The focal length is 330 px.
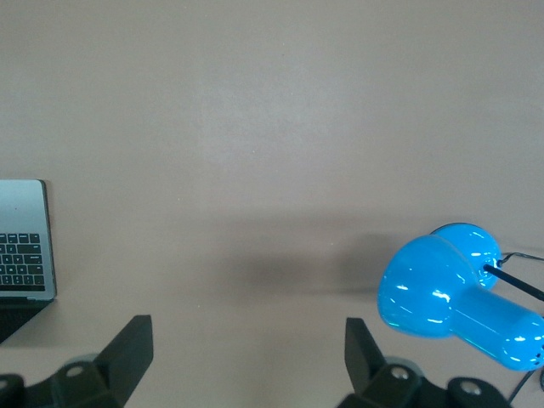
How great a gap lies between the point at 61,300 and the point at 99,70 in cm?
40.3

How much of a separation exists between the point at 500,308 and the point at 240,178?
0.386m

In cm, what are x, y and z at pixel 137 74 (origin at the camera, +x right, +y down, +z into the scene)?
(-22.0, -21.1, 52.5)

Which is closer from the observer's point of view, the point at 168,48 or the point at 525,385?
the point at 168,48

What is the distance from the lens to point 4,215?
55.1cm

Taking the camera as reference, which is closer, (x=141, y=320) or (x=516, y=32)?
(x=141, y=320)

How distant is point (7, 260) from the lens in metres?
0.562

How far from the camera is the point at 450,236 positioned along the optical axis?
54.1 cm

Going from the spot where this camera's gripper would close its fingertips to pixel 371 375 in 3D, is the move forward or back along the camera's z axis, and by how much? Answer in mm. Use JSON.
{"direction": "back", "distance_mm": 51}

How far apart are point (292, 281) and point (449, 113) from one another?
1.236ft

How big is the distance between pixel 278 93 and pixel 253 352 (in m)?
0.449

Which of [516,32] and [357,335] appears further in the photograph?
[516,32]

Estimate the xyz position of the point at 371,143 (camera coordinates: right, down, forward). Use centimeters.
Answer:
(15.7, -10.1, 53.3)

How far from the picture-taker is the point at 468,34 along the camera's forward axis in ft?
1.665

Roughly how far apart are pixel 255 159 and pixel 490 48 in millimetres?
407

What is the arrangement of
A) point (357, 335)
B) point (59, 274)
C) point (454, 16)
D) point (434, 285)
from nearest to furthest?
1. point (357, 335)
2. point (434, 285)
3. point (454, 16)
4. point (59, 274)

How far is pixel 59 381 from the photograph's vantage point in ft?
0.325

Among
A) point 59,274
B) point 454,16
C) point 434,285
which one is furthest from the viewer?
point 59,274

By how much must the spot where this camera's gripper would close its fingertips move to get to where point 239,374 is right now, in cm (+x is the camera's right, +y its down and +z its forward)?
(-5.2, 24.7, 42.9)

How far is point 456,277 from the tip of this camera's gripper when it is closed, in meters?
0.252

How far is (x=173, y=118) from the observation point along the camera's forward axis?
1.749ft

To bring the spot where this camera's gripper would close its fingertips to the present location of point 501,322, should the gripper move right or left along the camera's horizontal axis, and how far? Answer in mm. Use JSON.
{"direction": "right", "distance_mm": 205}

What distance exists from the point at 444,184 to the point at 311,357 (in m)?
0.378

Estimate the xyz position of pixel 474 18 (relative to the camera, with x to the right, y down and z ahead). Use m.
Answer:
(0.310, -0.290, 0.504)

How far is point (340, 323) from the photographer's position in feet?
1.891

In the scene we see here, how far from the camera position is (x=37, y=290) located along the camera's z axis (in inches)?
22.46

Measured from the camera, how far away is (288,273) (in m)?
0.565
